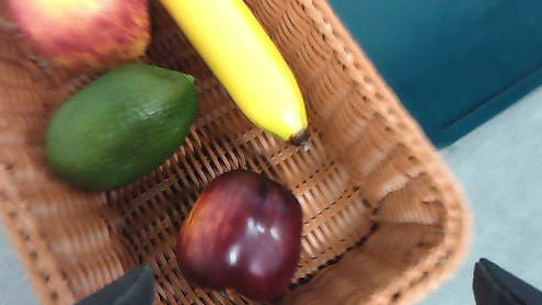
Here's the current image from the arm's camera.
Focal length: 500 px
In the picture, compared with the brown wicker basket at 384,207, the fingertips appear lower.
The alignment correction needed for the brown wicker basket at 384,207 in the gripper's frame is 1.5 inches to the right and 2.3 inches down.
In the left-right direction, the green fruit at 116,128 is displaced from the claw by 4.0 inches to the left.
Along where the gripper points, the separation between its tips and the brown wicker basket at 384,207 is 6.1 inches.
